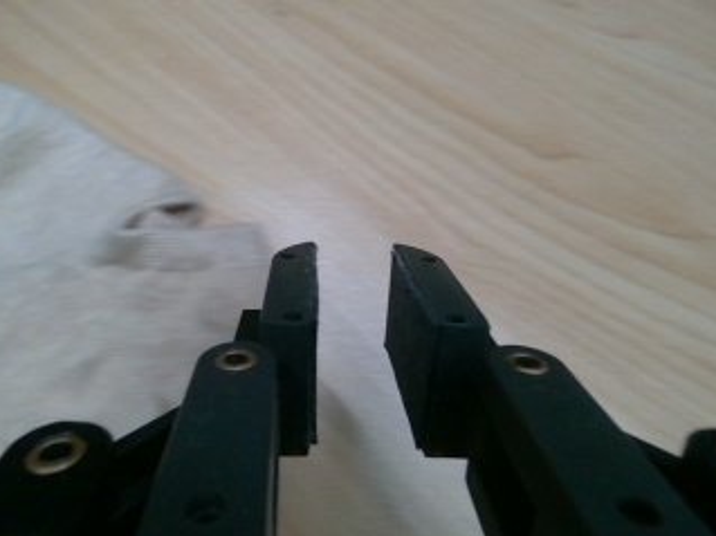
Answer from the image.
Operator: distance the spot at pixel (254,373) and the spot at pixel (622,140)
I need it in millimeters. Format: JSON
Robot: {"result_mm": 191}
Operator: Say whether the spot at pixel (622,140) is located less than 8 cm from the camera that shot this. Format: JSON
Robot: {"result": false}
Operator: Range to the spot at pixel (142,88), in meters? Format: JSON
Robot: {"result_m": 0.177}
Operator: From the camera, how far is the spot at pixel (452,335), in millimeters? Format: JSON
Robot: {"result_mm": 74}
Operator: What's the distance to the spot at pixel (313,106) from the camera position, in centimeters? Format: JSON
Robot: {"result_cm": 18.5}
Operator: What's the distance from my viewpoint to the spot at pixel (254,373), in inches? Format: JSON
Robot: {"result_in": 2.6}
